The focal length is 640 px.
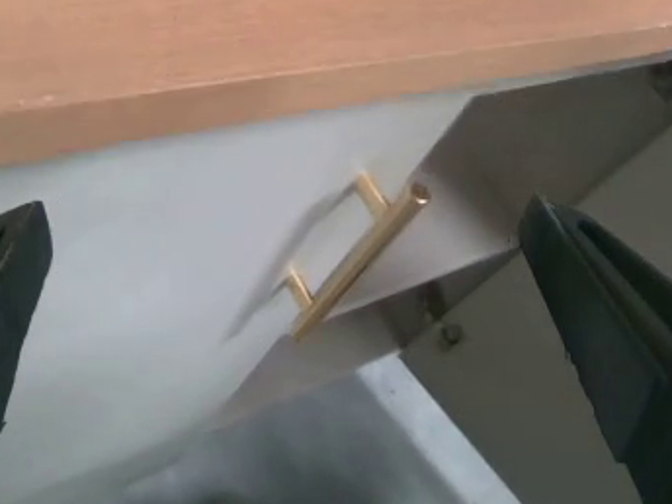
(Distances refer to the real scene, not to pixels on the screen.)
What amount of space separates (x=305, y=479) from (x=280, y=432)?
73mm

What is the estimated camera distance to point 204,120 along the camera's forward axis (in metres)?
0.168

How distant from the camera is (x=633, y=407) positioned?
0.336ft

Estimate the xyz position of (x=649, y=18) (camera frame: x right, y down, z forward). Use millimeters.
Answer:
(131, -99, 288)

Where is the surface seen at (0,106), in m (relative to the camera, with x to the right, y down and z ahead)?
(-0.071, -0.031, 0.127)

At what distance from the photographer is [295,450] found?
35.40 inches

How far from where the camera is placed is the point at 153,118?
15.6cm

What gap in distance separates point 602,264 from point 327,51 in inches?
4.08

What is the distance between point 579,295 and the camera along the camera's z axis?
116 millimetres

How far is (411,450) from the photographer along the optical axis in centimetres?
99.9

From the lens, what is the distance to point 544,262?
12.8 centimetres

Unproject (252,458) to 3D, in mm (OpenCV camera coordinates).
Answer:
(-115, 282, 864)

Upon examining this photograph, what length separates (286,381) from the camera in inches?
35.22

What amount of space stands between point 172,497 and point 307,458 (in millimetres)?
201

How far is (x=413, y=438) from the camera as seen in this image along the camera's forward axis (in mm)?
1009
